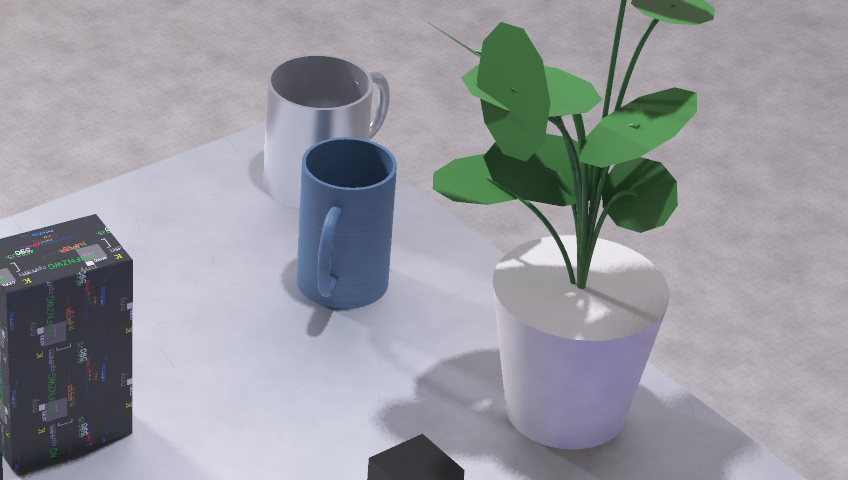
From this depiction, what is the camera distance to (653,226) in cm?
180.7

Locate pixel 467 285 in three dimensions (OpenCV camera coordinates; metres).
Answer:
(0.035, 0.037, 2.101)

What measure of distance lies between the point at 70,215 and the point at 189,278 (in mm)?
131

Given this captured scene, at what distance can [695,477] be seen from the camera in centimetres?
192.2

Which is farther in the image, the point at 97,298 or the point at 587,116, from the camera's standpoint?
the point at 587,116

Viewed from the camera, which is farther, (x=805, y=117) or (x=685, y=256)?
(x=805, y=117)

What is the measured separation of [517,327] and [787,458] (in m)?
1.509

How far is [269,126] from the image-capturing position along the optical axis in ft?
7.070

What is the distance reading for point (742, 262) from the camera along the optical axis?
12.027 ft

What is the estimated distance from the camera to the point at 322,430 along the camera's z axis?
193.8 cm

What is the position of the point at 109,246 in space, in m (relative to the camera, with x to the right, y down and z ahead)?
(-0.224, 0.005, 1.837)

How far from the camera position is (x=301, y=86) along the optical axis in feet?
7.212

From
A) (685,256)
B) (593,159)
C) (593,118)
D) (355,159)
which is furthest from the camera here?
(593,118)

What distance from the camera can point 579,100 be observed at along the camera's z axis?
1.727 meters

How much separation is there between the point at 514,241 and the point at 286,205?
4.967 feet

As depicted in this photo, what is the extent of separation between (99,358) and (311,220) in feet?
0.798

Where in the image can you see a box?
(64, 340)

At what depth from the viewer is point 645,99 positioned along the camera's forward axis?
5.963 feet
